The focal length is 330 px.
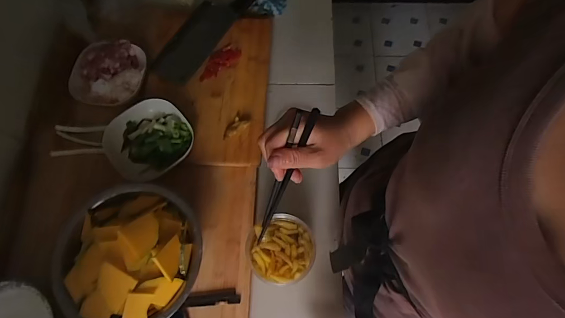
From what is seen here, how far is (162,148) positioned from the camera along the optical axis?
0.581m

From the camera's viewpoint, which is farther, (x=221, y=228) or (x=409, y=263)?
(x=221, y=228)

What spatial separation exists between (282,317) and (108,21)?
71.1 centimetres

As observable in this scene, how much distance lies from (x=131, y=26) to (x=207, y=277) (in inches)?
22.38

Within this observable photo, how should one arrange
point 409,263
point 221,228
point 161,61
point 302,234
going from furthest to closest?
point 161,61
point 221,228
point 302,234
point 409,263

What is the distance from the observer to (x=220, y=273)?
0.543m

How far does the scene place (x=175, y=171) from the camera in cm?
58.8

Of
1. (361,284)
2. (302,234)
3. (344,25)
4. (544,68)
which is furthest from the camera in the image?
(344,25)

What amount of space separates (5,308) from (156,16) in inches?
23.46

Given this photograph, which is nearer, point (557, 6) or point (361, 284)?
point (557, 6)

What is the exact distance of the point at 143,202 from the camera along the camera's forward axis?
51.1cm

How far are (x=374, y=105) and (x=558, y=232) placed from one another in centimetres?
23.4

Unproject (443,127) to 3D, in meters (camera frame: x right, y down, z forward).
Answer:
(0.133, -0.026, 0.277)

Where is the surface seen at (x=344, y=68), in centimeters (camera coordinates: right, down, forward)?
(31.4, -45.8, 168.9)

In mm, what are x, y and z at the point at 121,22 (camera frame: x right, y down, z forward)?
(-359, -304, 745)

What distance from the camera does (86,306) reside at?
45.2 centimetres

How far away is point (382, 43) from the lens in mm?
1702

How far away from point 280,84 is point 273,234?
1.070 ft

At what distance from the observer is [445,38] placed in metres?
0.390

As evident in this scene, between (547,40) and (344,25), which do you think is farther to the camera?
(344,25)

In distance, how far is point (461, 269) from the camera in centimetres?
24.8

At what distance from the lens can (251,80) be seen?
26.25 inches

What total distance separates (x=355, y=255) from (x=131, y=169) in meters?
0.408
